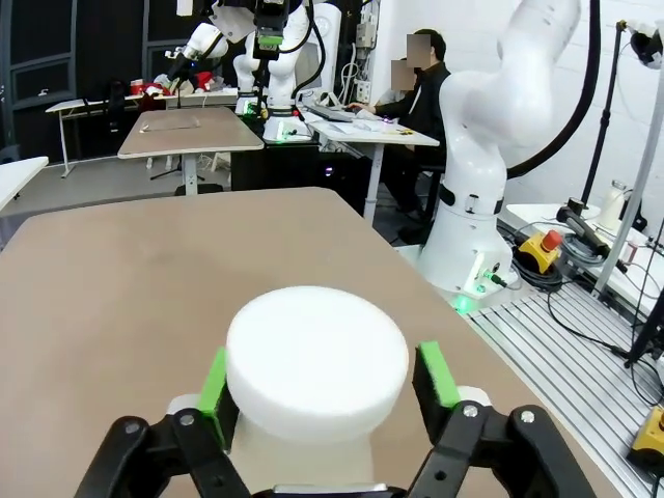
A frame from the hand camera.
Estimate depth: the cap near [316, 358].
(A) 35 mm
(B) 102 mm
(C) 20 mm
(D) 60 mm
(B)
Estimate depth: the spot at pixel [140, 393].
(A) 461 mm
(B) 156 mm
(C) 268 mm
(C)
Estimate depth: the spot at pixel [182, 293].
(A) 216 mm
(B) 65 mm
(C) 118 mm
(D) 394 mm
(D)
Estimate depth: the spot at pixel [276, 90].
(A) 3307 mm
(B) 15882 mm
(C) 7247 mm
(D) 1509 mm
(D)
